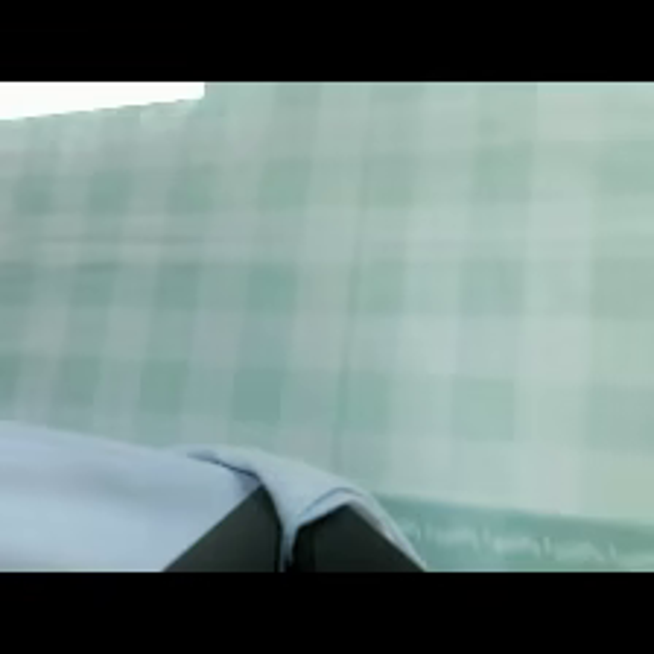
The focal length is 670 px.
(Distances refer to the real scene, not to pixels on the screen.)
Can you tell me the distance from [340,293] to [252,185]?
0.119m

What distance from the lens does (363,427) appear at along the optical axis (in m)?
0.461

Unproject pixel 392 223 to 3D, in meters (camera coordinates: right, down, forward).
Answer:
(0.079, -0.102, 0.487)

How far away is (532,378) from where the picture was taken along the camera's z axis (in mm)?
431

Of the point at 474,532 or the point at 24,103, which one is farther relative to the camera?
the point at 24,103

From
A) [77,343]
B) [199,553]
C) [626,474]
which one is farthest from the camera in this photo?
[77,343]

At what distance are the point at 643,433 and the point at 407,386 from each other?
0.144m

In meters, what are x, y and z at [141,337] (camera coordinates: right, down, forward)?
(-0.115, -0.021, 0.538)

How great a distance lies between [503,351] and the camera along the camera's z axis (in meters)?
0.441

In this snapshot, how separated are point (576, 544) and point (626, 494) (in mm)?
41

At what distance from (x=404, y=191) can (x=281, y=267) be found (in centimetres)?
10.6

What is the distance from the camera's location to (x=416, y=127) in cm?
49.5

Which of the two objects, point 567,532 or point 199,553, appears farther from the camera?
point 567,532

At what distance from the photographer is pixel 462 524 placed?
1.393 feet

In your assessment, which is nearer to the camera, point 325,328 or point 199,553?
point 199,553

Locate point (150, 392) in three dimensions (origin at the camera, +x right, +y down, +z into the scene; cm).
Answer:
(-10.5, 2.3, 52.4)

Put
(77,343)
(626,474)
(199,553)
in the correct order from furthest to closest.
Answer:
(77,343), (626,474), (199,553)

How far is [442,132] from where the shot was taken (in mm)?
487

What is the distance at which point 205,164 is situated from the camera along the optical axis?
0.550 m

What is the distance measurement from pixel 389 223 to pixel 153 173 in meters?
0.211

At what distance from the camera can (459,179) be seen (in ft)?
1.561

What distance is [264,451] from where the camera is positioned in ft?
1.581

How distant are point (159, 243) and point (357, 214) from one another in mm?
167
